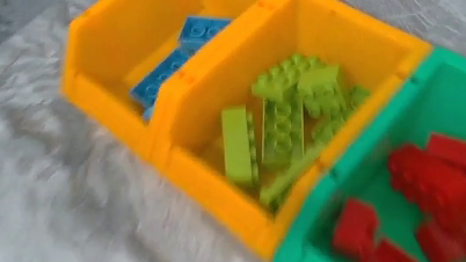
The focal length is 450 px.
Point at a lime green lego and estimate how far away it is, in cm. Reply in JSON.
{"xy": [239, 142], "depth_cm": 34.2}
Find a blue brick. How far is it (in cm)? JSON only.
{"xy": [144, 92], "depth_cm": 39.2}
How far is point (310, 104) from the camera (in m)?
0.359
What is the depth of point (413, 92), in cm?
29.1
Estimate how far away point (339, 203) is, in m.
0.298
